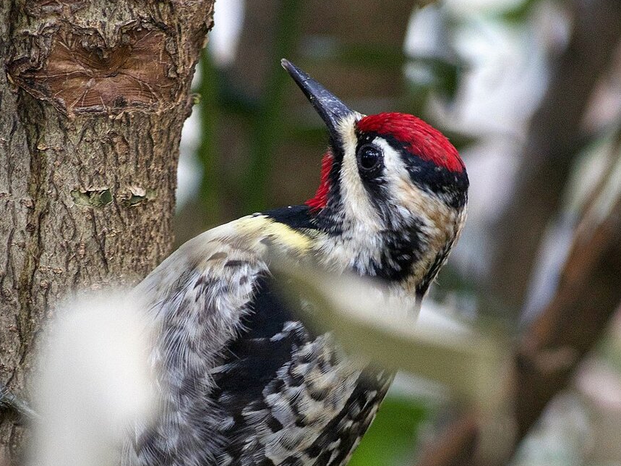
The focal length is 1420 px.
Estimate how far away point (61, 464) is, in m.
0.305
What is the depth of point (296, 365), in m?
0.410
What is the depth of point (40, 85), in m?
0.356
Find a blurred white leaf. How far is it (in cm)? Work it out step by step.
Location: (398, 333)
Opposite edges: (270, 265), (510, 383)
Size in pixels = √((510 - 270)² + (383 - 265)²) = 267 px
Physical size ≈ 5.3 cm
Depth = focal length × physical size / size in pixels = 1420 × 5.3 / 267 = 28.2 cm
